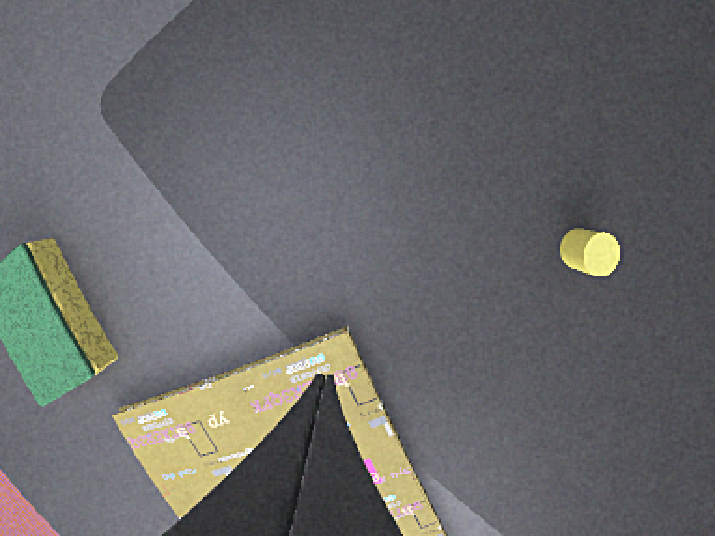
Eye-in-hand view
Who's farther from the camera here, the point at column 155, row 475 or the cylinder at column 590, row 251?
the point at column 155, row 475
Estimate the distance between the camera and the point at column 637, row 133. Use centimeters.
around 22.3 centimetres
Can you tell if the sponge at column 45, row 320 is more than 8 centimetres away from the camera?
yes
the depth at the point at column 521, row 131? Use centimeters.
around 22.3 centimetres
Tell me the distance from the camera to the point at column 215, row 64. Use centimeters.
around 21.5 centimetres
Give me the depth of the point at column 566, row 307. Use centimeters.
around 24.1 centimetres
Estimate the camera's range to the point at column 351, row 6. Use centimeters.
around 21.1 centimetres
